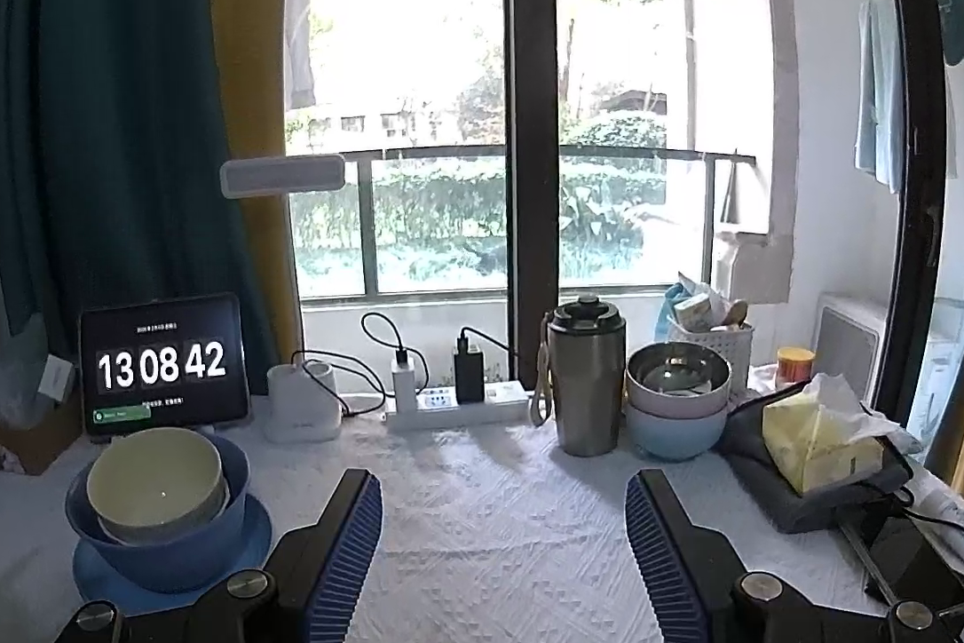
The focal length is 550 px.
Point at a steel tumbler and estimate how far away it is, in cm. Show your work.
Position in the image: (584, 376)
Edges: (582, 457), (587, 295)
Size in the image = √((587 - 582)² + (457 - 295)²) = 162 px
True size ≈ 18.4 cm
Distance = focal length · true size / size in the image = 550 · 18.4 / 162 = 62.5 cm
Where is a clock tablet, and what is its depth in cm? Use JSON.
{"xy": [161, 366], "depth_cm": 63.1}
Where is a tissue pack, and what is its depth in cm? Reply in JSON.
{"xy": [820, 433], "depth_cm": 46.2}
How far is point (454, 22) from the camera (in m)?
1.586
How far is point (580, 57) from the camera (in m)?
2.095
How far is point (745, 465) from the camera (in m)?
0.535
